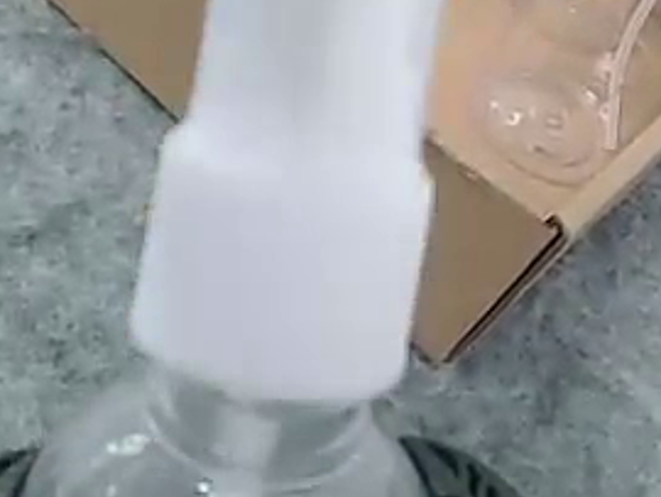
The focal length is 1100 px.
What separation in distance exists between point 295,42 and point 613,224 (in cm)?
17.9

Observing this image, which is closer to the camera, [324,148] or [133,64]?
[324,148]

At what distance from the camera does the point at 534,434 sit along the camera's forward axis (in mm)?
218

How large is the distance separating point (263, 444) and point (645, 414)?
0.483 ft

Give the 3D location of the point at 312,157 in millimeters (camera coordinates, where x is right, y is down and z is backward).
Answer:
(-1, -7, -89)

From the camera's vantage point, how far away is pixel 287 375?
9.5 cm

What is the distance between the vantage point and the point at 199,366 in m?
0.095

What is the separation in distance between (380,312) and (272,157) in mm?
18

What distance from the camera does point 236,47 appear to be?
0.291 ft

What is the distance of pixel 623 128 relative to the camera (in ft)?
1.016

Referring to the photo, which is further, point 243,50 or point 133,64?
point 133,64

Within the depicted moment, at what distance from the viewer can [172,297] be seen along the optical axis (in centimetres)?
9.5

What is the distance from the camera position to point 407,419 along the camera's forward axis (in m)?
0.211

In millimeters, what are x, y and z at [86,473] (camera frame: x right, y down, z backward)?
(-24, 22, -108)

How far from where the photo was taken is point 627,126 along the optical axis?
31.0cm

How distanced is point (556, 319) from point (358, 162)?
152 millimetres

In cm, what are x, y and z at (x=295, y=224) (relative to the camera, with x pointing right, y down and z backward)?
(-0.3, -0.2, -9.0)

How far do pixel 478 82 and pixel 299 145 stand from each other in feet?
0.750

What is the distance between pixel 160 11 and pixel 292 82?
0.508 feet

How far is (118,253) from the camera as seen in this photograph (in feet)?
0.693
